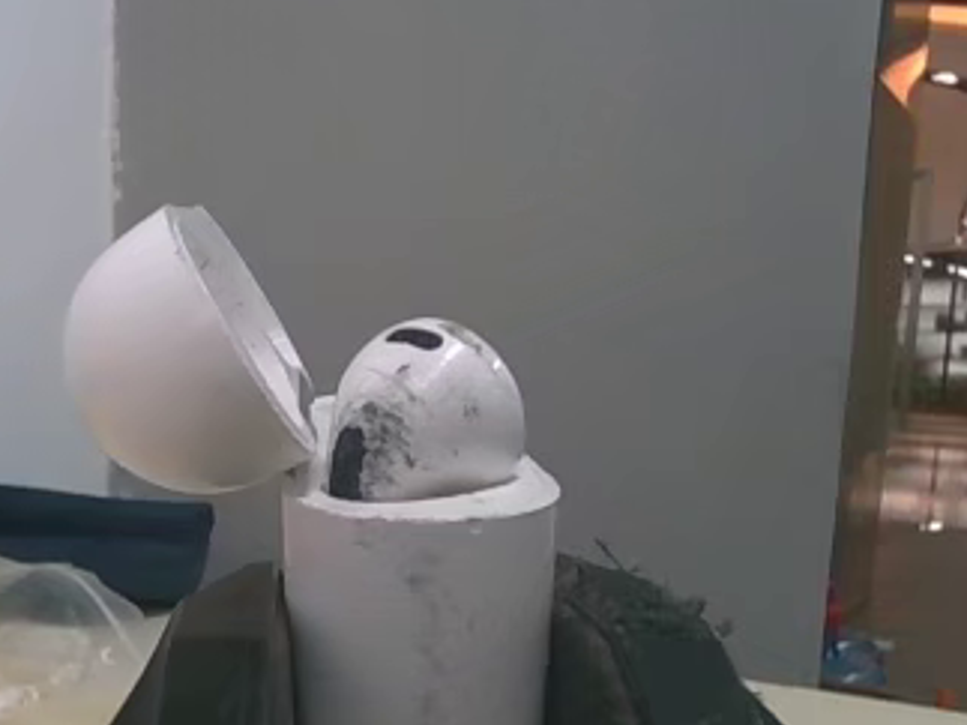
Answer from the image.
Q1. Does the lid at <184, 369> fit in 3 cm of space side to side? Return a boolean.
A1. true

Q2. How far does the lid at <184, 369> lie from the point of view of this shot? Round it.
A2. 8 cm

